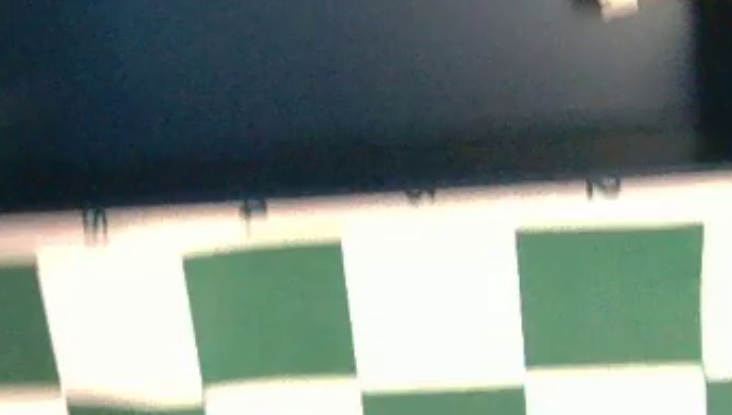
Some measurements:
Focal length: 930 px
The spot at 269,409 — depth (centimetres)?
roughly 22.4 centimetres
The spot at 567,297 — depth (centimetres)?
roughly 21.3 centimetres
The spot at 557,362 — depth (centimetres)?
roughly 21.7 centimetres
The spot at 187,377 — depth (centimetres)?
roughly 22.3 centimetres
The spot at 449,239 — depth (centimetres)?
roughly 20.9 centimetres
The spot at 162,254 — depth (centimetres)?
roughly 21.3 centimetres
